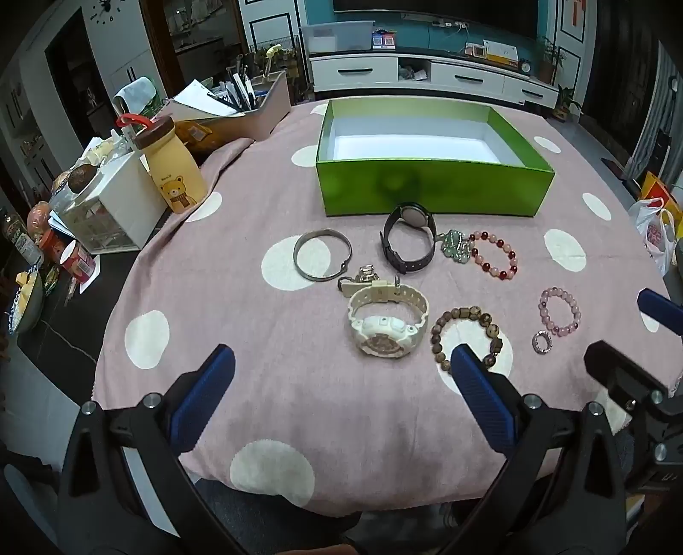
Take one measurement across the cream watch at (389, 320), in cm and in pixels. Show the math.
Physical size ≈ 6.3 cm
Endpoints: (384, 280), (395, 357)
Size in the image = √((395 - 384)² + (357 - 280)²) = 78 px
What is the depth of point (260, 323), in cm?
22.7
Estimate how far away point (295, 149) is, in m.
0.400
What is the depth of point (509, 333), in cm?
19.7
